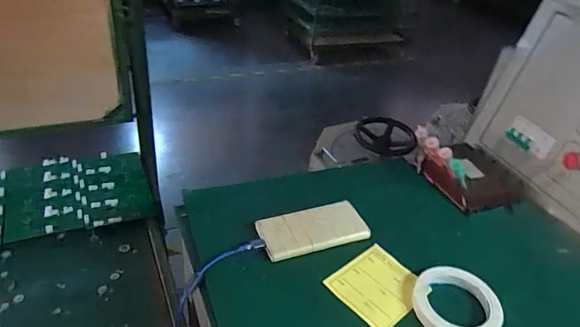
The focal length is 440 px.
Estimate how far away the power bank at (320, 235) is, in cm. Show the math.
Edge pixels: (264, 241), (361, 217)
Actual size ≈ 14.2 cm
Apparent size = √((361 − 264)² + (241 − 217)²) = 100 px
Distance = focal length × actual size ÷ apparent size = 440 × 14.2 ÷ 100 = 62.5 cm
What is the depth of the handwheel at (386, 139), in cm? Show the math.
Edge pixels: (355, 125), (415, 147)
Actual size ≈ 17.4 cm
Apparent size = √((415 − 355)² + (147 − 125)²) = 64 px
Distance = focal length × actual size ÷ apparent size = 440 × 17.4 ÷ 64 = 119.6 cm
